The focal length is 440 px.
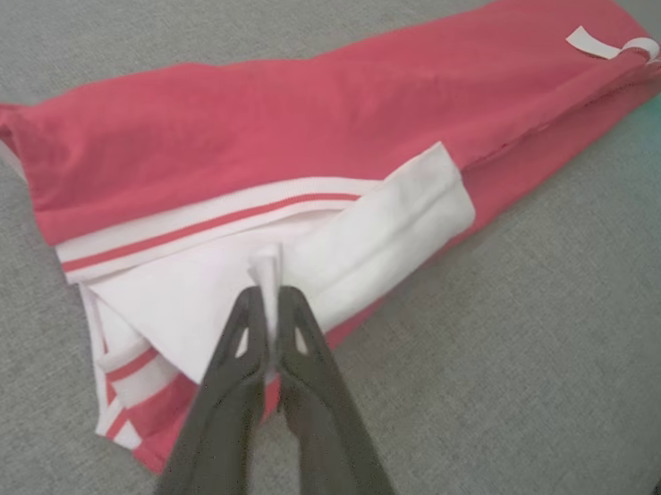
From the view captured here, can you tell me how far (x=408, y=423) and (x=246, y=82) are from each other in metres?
0.15

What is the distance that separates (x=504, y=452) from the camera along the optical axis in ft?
0.60

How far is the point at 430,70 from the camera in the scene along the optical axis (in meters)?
0.23

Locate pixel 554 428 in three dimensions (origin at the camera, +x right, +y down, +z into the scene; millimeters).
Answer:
(96, 79, 198)

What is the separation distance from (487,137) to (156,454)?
200 mm

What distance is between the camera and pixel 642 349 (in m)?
0.24

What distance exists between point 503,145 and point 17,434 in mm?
239

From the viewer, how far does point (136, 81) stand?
16.5cm

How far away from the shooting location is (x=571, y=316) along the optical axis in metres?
0.23

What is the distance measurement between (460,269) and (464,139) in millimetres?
62

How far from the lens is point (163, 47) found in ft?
0.79

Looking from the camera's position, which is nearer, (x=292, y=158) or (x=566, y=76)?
(x=292, y=158)

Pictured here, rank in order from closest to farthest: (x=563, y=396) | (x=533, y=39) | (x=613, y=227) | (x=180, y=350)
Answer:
1. (x=180, y=350)
2. (x=563, y=396)
3. (x=613, y=227)
4. (x=533, y=39)

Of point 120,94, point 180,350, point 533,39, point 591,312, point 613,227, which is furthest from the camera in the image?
point 533,39

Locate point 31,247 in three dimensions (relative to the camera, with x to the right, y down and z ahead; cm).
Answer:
(-11.8, 0.0, 15.8)

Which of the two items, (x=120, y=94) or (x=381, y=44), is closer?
(x=120, y=94)

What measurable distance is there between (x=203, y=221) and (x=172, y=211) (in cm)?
1.2

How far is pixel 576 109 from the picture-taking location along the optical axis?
11.14 inches

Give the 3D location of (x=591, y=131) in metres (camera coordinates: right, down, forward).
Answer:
(0.157, -0.070, 0.287)

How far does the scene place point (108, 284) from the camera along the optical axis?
0.14 metres

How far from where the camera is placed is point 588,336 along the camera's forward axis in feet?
0.74

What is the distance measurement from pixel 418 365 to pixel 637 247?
16.9 centimetres

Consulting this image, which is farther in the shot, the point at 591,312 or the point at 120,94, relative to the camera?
the point at 591,312
